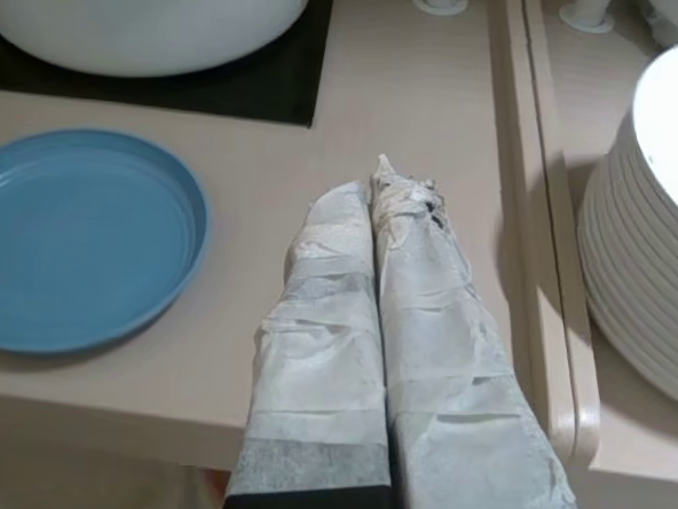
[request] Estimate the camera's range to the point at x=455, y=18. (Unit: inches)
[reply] Maybe 28.1 inches.
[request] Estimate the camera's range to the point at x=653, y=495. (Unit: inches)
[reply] Maybe 17.8 inches.
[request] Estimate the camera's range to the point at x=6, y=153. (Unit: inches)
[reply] Maybe 20.7 inches.
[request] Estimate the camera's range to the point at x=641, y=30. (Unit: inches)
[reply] Maybe 28.8 inches.
